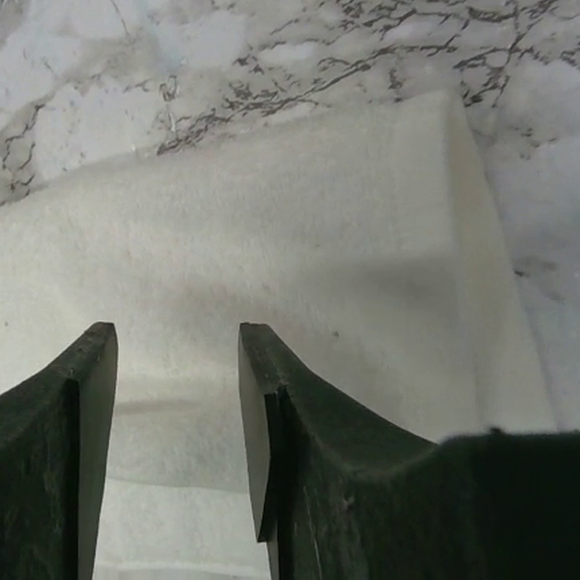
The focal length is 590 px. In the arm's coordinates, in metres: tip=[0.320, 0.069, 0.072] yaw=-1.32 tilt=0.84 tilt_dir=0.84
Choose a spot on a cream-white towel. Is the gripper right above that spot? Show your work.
Cream-white towel: pixel (314, 226)
Where the gripper would land: (266, 287)
Gap right in the image ≈ 0.017 m
Gap up in the image ≈ 0.021 m
Image right, in the arm's axes = (cos(yaw), sin(yaw)) = (cos(-1.32), sin(-1.32)) = (0.248, -0.969)
Image up, in the arm's axes = (-sin(yaw), cos(yaw)) = (0.969, 0.248)
Move = gap right × image right + gap up × image up = 0.017 × (0.248, -0.969) + 0.021 × (0.969, 0.248) = (0.025, -0.011) m
New position = tip + move = (0.320, 0.069) + (0.025, -0.011) = (0.345, 0.058) m
Distance to move = √(0.025² + (-0.011)²) = 0.027 m
Lined up (within 0.02 m)? 0.027 ≥ 0.02, so no
